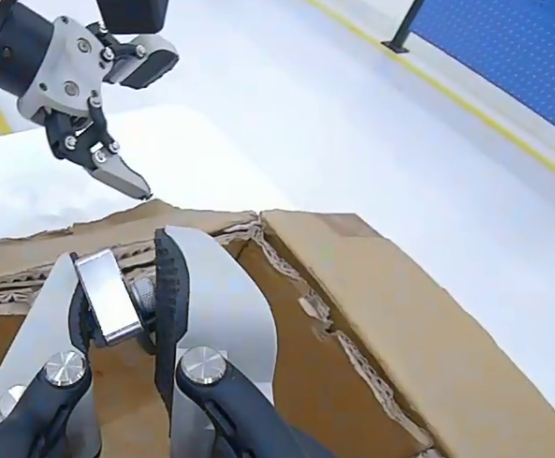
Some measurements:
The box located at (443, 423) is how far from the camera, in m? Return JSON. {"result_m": 0.23}
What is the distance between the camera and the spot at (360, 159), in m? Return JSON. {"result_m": 2.01}
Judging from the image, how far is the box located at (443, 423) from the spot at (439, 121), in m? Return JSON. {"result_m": 2.43}
